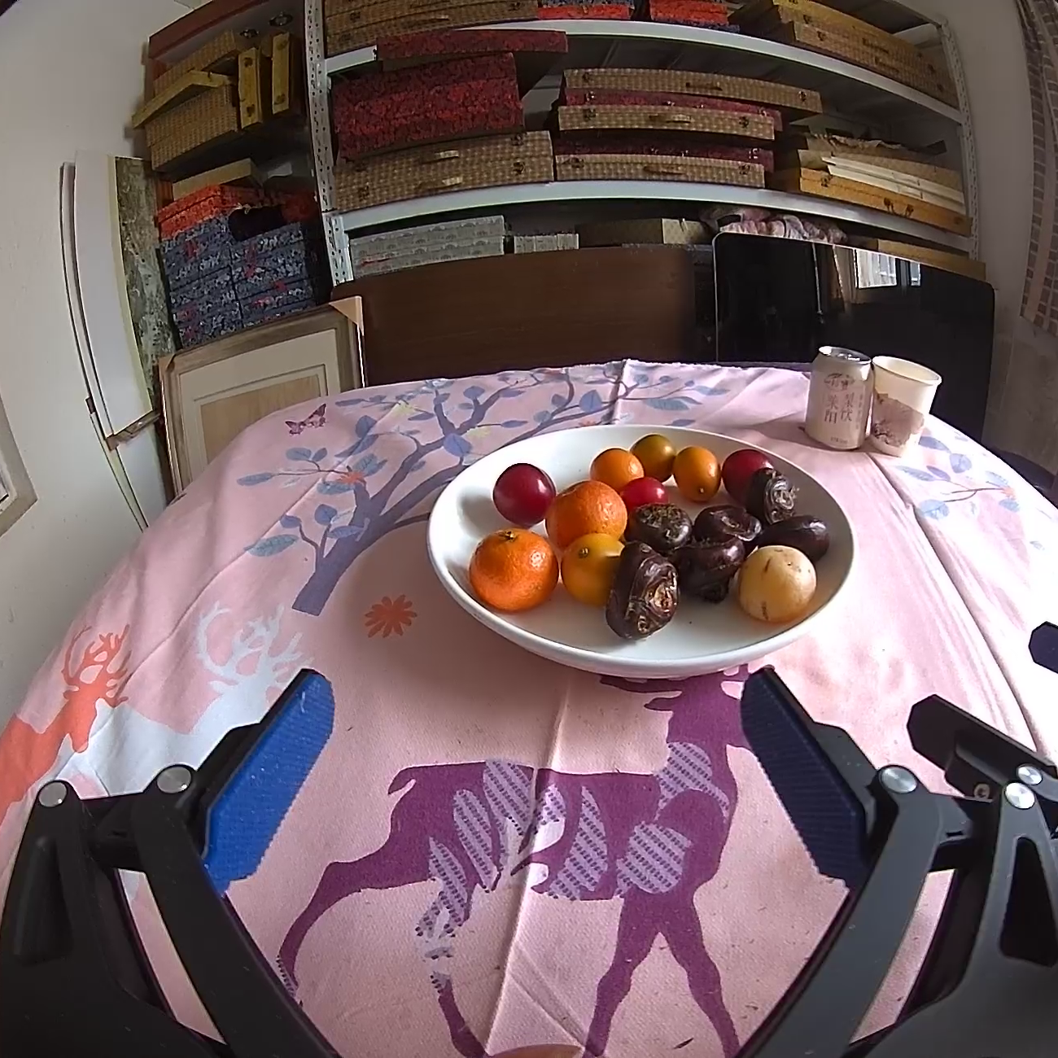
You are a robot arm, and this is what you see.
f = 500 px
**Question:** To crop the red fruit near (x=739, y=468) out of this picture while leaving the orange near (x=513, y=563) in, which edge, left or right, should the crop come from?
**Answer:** right

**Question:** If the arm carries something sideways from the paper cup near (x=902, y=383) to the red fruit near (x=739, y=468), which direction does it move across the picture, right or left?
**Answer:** left

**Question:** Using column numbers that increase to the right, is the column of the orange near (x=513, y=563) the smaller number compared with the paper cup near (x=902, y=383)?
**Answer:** yes

